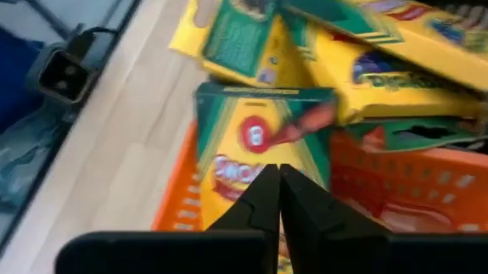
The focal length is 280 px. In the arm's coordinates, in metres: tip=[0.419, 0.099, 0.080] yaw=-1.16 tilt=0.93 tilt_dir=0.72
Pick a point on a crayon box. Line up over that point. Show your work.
Crayon box: at (258, 147)
Where the gripper would land: (314, 213)
Error right in the picture ≈ -0.007 m
Error up in the picture ≈ 0.013 m
Picture right, in the arm's axes = (cos(yaw), sin(yaw)) = (cos(-1.16), sin(-1.16)) = (0.399, -0.917)
Picture up, in the arm's axes = (-sin(yaw), cos(yaw)) = (0.917, 0.399)
Move = error right * picture right + error up * picture up = -0.007 * (0.399, -0.917) + 0.013 * (0.917, 0.399) = (0.009, 0.012) m
Target = tip + move = (0.419, 0.099) + (0.009, 0.012) = (0.428, 0.111) m
Length of the move = sqrt(0.009^2 + 0.012^2) = 0.015 m
Lined up already (within 0.02 m)? 0.015 < 0.02, so yes
